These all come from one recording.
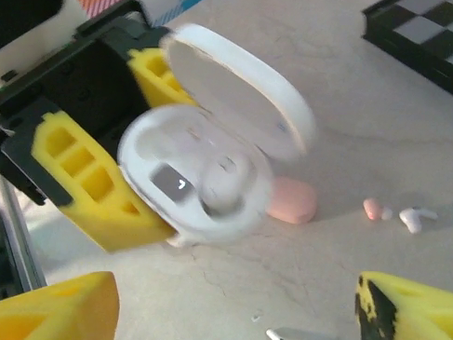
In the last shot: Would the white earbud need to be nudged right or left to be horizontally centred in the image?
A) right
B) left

B

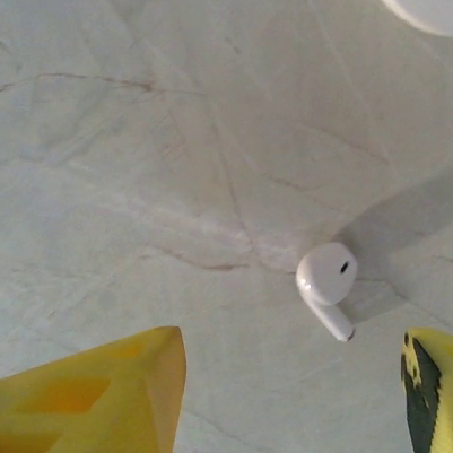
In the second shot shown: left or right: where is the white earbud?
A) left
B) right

B

